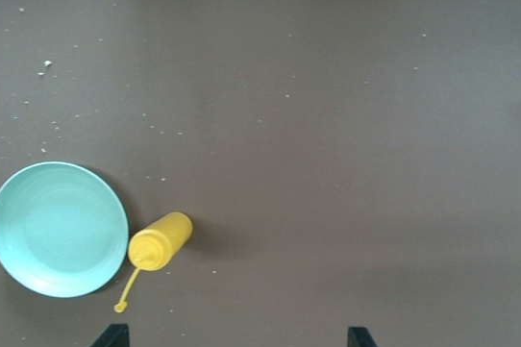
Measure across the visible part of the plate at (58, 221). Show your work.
Physical size ≈ 19.6 cm
Edges: (58, 162), (58, 296)
Apparent size = 296 - 162 = 134 px
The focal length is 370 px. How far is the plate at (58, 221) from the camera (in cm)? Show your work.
Distance from the camera = focal length · physical size / apparent size = 370 · 19.6 / 134 = 54.1 cm
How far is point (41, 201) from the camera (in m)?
0.541
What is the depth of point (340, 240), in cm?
55.6
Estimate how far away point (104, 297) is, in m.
0.568
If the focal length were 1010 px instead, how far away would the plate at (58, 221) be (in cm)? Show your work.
Distance from the camera = focal length · physical size / apparent size = 1010 · 19.6 / 134 = 147.7 cm
